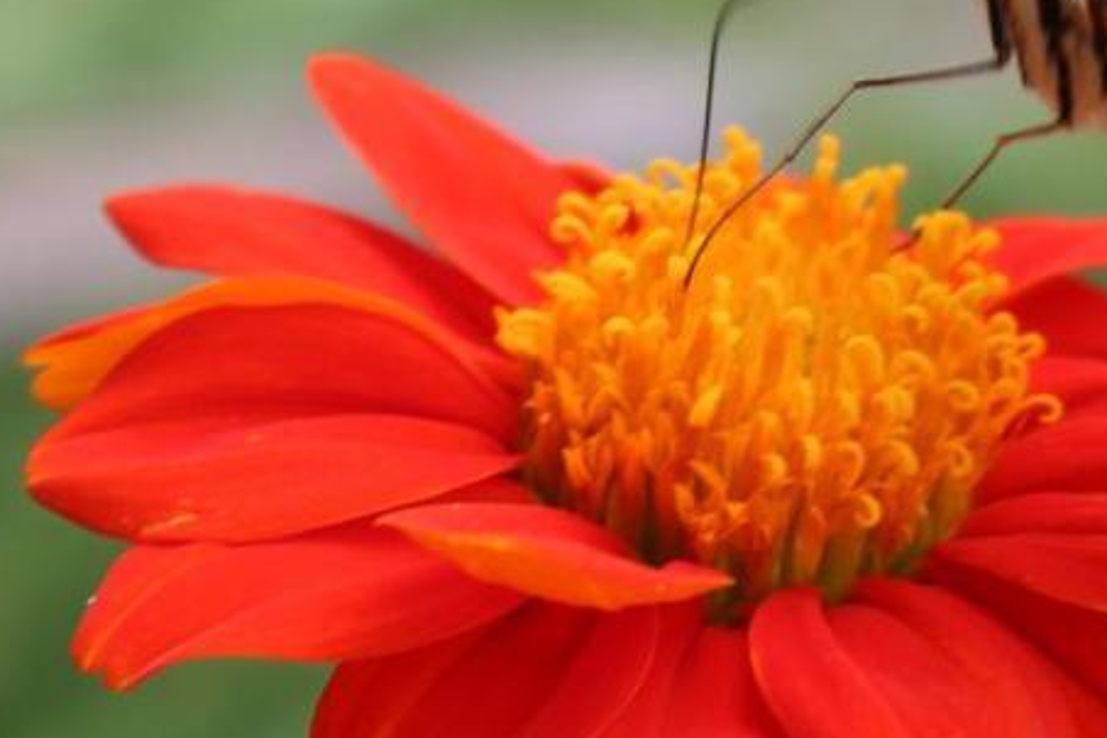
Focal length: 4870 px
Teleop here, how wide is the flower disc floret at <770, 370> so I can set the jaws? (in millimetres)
roughly 25 millimetres
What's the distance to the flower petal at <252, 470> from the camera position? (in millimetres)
roughly 199 millimetres
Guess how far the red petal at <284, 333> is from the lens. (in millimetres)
roughly 211 millimetres
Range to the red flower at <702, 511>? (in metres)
roughly 0.210 metres
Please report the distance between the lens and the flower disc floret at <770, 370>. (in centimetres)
roughly 21.5 centimetres
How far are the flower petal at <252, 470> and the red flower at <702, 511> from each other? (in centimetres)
roughly 2.1 centimetres
